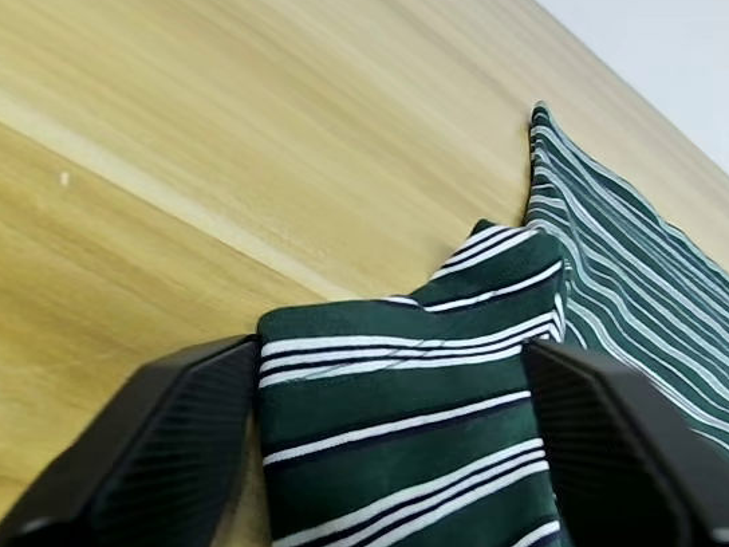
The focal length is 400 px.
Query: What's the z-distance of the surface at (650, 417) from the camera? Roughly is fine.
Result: 6 cm
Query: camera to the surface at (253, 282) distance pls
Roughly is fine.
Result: 11 cm
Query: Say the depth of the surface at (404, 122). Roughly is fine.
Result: 21 cm
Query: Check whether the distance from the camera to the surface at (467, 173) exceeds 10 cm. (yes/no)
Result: yes
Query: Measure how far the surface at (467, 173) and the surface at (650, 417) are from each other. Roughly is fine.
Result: 17 cm
